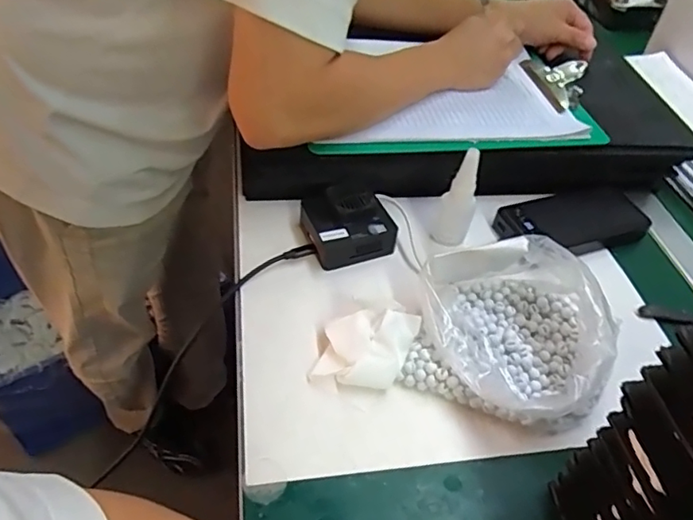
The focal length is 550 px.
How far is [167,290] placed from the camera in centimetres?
102.1

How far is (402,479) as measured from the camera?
1.270 ft

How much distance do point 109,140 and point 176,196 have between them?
15.3 centimetres

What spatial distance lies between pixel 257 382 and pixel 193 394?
0.818m

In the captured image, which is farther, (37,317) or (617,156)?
(37,317)

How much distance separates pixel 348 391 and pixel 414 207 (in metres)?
0.236

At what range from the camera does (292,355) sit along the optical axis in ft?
1.476

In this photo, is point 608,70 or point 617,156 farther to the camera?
point 608,70

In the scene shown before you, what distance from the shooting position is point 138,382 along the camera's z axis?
3.204ft

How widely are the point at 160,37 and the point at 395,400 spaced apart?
0.420 meters

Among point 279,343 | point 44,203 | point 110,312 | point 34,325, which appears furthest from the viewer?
point 34,325

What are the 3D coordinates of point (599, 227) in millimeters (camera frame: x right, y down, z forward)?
(262, -34, 563)

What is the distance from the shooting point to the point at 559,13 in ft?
2.184

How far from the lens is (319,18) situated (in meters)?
0.454

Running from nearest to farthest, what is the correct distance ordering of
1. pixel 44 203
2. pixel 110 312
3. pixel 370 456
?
pixel 370 456
pixel 44 203
pixel 110 312

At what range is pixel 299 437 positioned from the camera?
399mm

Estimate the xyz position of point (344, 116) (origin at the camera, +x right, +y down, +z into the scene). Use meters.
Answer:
(-0.002, -0.134, 0.508)

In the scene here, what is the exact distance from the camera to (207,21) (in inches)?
21.25

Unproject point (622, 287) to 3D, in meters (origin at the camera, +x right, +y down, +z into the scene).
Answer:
(0.282, 0.028, 0.556)

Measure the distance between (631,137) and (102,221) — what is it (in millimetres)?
625

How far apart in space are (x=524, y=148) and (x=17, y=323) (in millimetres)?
1187

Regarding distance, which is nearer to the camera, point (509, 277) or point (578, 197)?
point (509, 277)

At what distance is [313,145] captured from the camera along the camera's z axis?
20.60 inches
